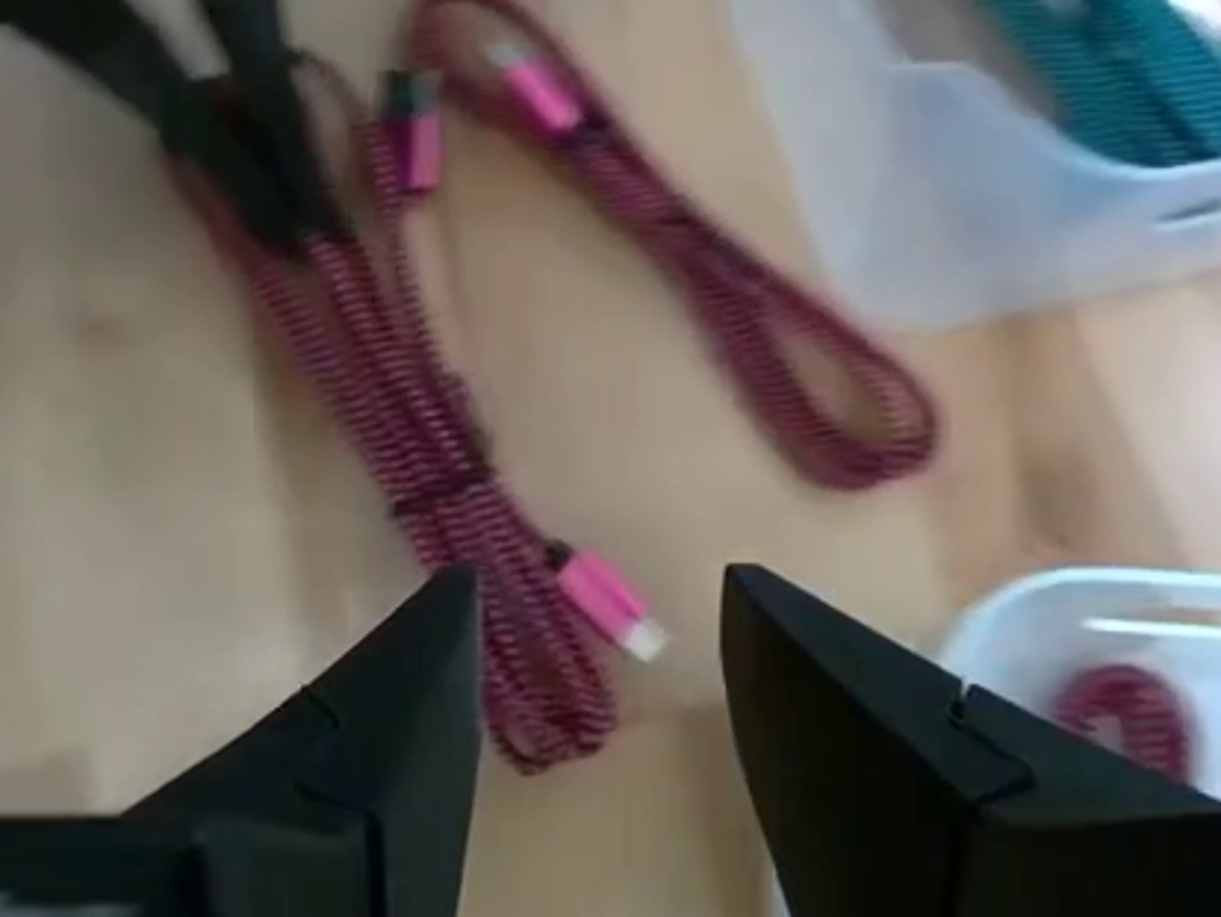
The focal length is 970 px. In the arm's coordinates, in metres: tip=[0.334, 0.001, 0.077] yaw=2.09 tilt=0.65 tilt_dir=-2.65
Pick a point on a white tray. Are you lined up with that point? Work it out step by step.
White tray: pixel (1190, 664)
Where the gripper would land if lowered vertically: (577, 673)
Error right in the picture ≈ 0.124 m
Error up in the picture ≈ 0.002 m
Picture right, in the arm's axes = (cos(yaw), sin(yaw)) = (cos(2.09), sin(2.09)) = (-0.496, 0.868)
Picture up, in the arm's axes = (-sin(yaw), cos(yaw)) = (-0.868, -0.496)
Move = error right × picture right + error up × picture up = 0.124 × (-0.496, 0.868) + 0.002 × (-0.868, -0.496) = (-0.063, 0.107) m
New position = tip + move = (0.334, 0.001) + (-0.063, 0.107) = (0.271, 0.108) m
Distance to move = √((-0.063)² + 0.107²) = 0.124 m
Lined up (within 0.02 m)? 0.124 ≥ 0.02, so no
